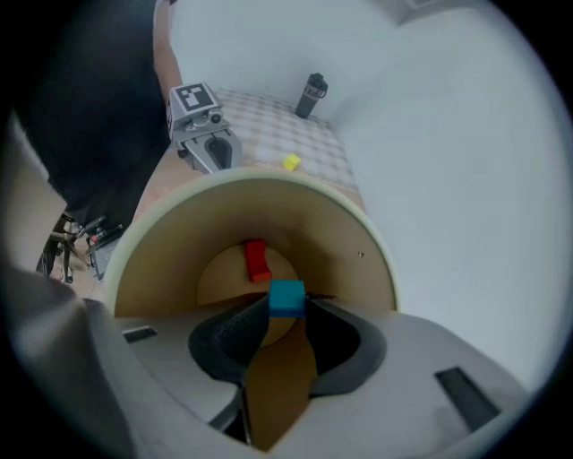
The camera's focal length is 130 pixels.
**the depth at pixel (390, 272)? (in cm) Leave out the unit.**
9.3

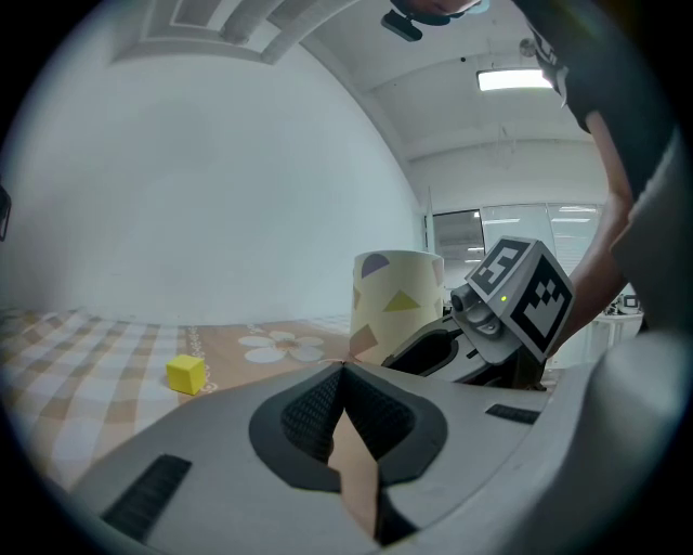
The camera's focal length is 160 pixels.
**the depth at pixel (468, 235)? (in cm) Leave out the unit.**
226.2

